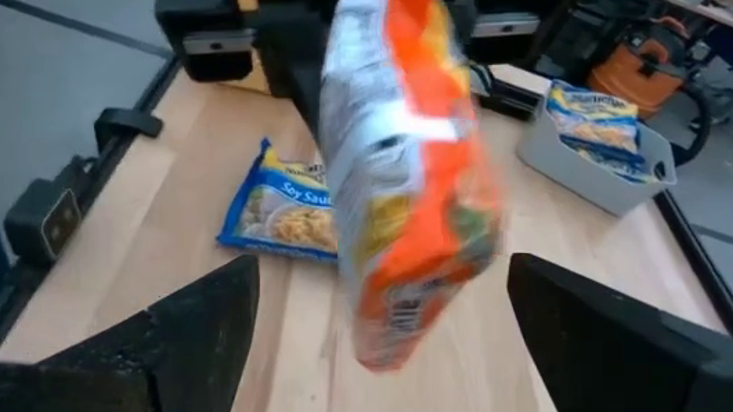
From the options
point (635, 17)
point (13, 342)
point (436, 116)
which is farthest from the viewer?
point (635, 17)

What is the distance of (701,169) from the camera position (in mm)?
2908

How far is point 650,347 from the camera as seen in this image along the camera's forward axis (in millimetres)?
67

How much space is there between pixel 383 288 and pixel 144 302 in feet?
1.012

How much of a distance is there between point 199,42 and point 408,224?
0.164 meters

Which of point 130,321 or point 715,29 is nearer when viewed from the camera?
point 130,321

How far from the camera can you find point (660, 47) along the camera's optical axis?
265.5 cm

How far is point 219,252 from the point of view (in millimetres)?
387

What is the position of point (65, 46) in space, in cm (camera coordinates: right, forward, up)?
(-118.5, 166.0, 62.9)

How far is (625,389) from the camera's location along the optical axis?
7.2 centimetres

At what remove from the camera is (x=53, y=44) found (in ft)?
5.384

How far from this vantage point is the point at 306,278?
402 millimetres

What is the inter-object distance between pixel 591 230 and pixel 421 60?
0.584 metres

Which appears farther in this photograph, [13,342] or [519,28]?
[13,342]

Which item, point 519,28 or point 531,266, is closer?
point 531,266

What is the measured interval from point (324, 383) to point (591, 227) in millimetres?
435

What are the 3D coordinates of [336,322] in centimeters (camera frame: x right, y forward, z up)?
(-2.6, 38.5, -10.0)

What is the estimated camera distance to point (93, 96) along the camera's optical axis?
5.070 feet

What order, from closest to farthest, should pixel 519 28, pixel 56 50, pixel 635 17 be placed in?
pixel 519 28 → pixel 56 50 → pixel 635 17

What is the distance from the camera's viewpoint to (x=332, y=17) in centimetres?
20.2

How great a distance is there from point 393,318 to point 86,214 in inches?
14.13

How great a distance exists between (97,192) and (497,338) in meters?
0.391

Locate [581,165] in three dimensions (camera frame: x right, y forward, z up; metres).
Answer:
(0.288, 0.616, 0.055)
